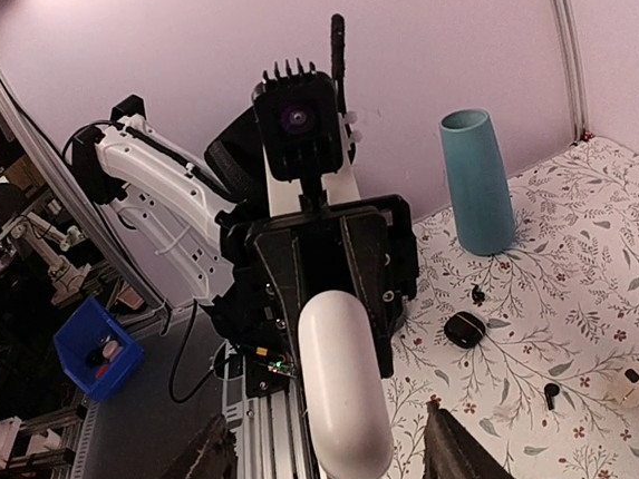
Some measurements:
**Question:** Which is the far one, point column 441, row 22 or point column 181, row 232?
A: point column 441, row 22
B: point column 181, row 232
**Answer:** A

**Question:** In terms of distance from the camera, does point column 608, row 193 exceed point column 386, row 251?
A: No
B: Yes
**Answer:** B

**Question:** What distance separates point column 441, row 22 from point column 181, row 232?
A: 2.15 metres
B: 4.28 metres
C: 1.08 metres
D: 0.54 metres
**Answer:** D

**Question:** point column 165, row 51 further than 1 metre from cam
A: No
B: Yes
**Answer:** A

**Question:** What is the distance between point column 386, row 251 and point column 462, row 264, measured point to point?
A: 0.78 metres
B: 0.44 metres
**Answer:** B

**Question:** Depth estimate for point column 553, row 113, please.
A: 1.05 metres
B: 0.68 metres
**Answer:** B

